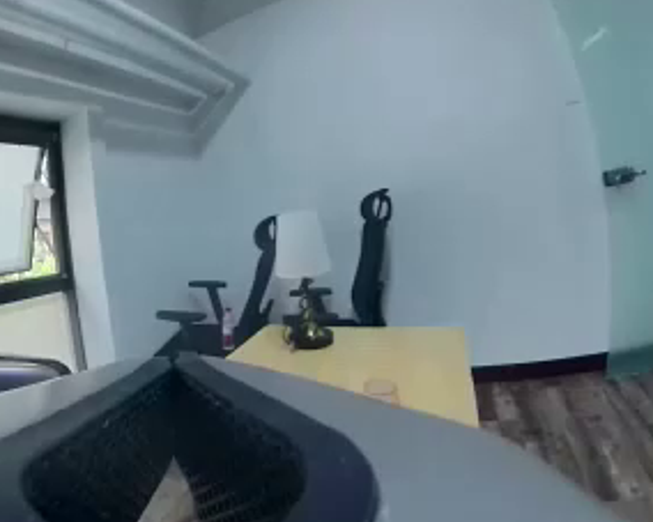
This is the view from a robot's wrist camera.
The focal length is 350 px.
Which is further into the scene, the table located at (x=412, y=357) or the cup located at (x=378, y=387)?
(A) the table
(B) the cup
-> A
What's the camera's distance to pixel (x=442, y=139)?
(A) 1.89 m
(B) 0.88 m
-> A
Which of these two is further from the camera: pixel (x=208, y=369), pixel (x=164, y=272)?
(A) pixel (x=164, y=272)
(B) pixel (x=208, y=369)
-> A
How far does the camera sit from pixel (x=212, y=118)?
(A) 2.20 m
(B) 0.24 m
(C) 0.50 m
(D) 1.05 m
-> A
